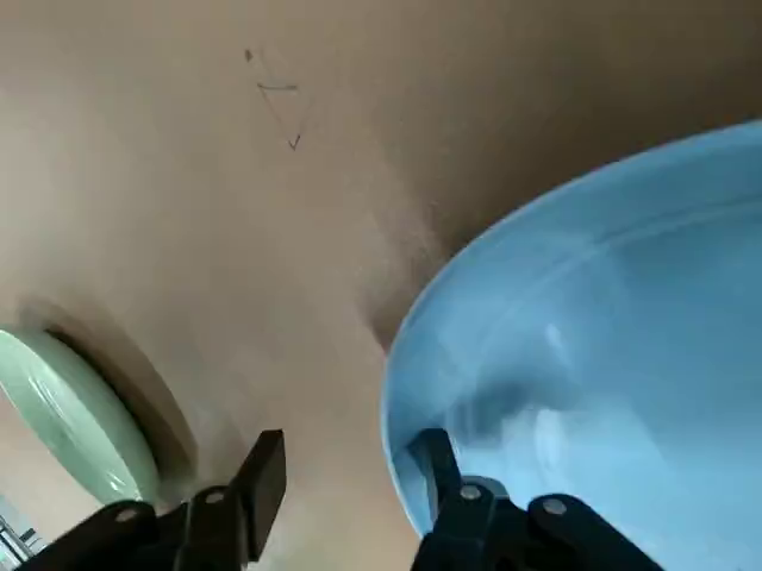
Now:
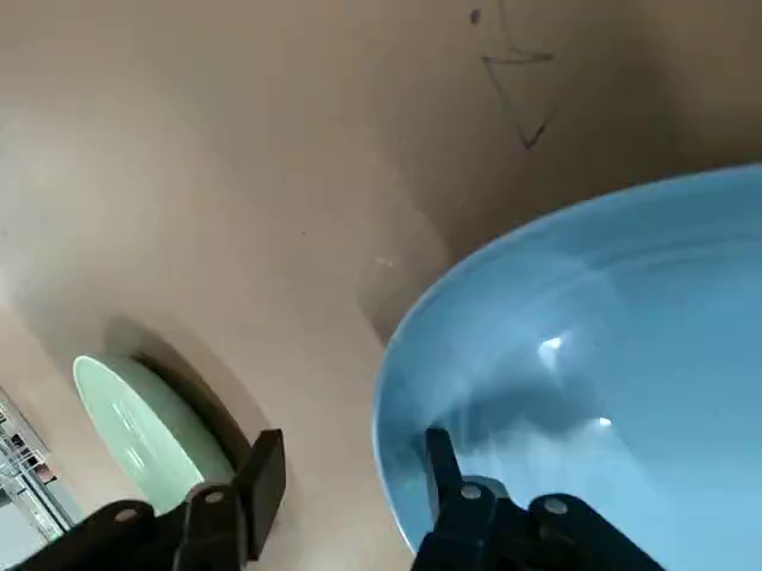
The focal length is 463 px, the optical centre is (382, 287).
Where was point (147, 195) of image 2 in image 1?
[52, 182]
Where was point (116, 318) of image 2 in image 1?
[31, 296]
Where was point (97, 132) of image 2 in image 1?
out of view
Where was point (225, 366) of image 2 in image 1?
[128, 337]
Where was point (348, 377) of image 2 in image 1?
[220, 339]
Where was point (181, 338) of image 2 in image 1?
[90, 312]
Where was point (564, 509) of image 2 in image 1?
on the gripper
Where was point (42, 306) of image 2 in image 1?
out of view
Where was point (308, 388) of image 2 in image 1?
[194, 351]
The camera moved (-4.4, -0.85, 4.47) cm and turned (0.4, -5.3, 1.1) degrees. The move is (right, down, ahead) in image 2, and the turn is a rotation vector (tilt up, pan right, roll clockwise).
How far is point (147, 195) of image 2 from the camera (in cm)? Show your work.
In image 1: (52, 182)
Lens distortion: small
With the camera's turn undone = (52, 182) rotated by (-0.4, 5.3, -1.1) degrees = (111, 197)
Disparity in x = 111 - 147 = -36 px
Pixels from centre = 111 - 382 = -271 px
Depth = (focal length * move right - pixels from centre * move ahead) / disparity = (463 * (-4.4) - (-271) * 4.47) / (-36) = (-2037.2 - (-1211.37)) / (-36) = -825.83 / (-36) = 22.9 cm
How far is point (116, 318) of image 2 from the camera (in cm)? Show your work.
In image 1: (31, 296)
Lens distortion: small
With the camera's turn undone = (31, 296) rotated by (-0.4, 5.3, -1.1) degrees = (94, 305)
Disparity in x = 94 - 116 = -22 px
Pixels from centre = 94 - 382 = -288 px
Depth = (focal length * move right - pixels from centre * move ahead) / disparity = (463 * (-4.4) - (-288) * 4.47) / (-22) = (-2037.2 - (-1287.36)) / (-22) = -749.84 / (-22) = 34.1 cm
